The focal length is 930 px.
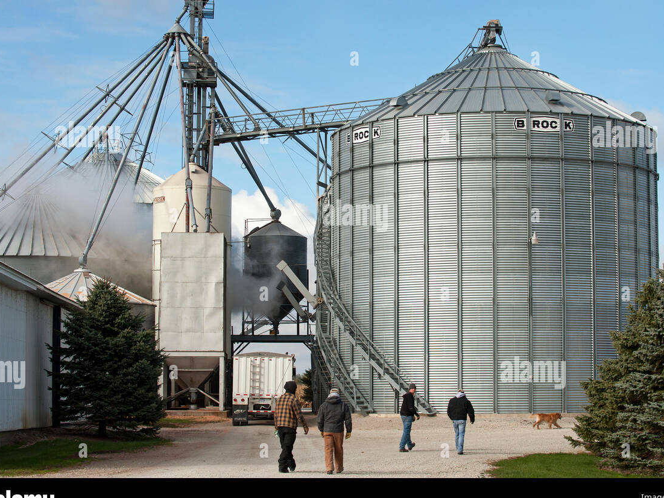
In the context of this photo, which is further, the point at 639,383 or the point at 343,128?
the point at 343,128

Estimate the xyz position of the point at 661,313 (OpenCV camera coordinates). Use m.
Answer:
(7.88, 1.54, 22.13)

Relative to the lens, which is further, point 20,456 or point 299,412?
point 20,456

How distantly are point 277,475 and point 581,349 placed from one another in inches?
1129

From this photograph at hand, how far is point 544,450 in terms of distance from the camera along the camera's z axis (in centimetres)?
2958

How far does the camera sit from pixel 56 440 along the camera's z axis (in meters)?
33.4

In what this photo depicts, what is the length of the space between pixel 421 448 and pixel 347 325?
18755 millimetres

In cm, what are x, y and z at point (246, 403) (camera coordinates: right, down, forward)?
(-452, 814, 4939)

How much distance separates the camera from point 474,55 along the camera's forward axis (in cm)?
5681

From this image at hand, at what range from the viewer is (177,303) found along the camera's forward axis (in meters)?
56.0

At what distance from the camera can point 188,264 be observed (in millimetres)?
56363

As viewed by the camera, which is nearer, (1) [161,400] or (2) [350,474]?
(2) [350,474]

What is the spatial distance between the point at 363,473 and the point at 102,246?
1991 inches

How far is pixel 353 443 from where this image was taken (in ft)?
114

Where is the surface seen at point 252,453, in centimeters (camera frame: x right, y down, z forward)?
(-249, 646, 2952)

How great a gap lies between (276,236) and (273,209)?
2845mm

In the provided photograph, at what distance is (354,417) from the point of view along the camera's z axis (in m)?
46.4

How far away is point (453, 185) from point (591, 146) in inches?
291

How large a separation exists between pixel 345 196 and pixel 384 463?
27.9 meters

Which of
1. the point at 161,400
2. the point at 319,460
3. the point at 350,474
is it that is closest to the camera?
the point at 350,474

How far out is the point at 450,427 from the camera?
142 ft

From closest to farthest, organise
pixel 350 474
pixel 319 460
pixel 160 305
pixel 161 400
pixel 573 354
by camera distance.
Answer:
pixel 350 474
pixel 319 460
pixel 161 400
pixel 573 354
pixel 160 305

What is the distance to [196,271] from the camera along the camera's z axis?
185ft
